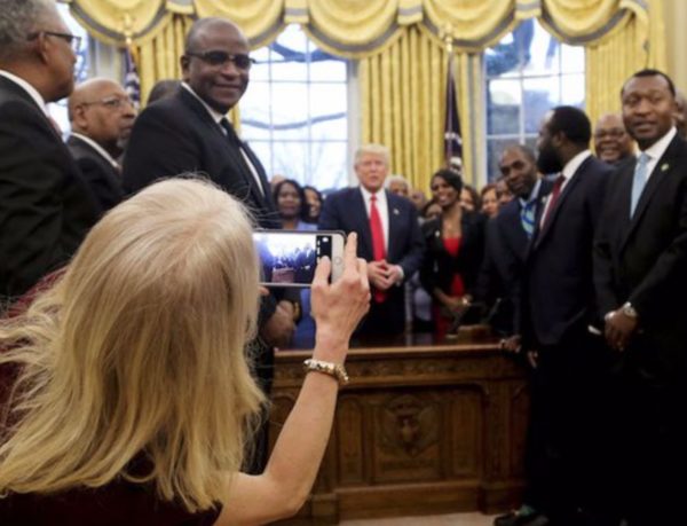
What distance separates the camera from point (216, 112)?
99.7 inches

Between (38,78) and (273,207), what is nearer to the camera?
(38,78)

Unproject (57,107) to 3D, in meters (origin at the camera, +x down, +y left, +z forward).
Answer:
(-1.36, 2.50, 7.58)

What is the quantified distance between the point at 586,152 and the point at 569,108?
0.21 meters

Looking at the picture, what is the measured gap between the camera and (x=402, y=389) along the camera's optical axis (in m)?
4.04

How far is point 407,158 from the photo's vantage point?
7973 mm

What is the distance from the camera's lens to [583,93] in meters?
8.19

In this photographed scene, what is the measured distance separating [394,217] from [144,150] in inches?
103

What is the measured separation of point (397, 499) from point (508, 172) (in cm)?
169

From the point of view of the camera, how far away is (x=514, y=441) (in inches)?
160

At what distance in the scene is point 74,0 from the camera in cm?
715

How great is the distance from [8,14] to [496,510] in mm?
3032

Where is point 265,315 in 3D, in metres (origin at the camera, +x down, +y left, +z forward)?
(0.14, 0.21, 2.28)

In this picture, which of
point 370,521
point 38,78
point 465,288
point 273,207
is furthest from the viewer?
point 465,288

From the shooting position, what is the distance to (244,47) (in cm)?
253

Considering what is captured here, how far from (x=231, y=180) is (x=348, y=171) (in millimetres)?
5992

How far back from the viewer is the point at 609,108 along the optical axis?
7719 millimetres

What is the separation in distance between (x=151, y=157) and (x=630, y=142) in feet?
10.5

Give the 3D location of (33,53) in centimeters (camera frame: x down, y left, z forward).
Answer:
(-50, 73, 205)

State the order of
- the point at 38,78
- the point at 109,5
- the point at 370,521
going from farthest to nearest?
the point at 109,5
the point at 370,521
the point at 38,78

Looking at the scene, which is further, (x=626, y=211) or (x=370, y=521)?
(x=370, y=521)

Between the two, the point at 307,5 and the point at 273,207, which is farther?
the point at 307,5

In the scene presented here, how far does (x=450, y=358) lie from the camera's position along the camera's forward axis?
158 inches
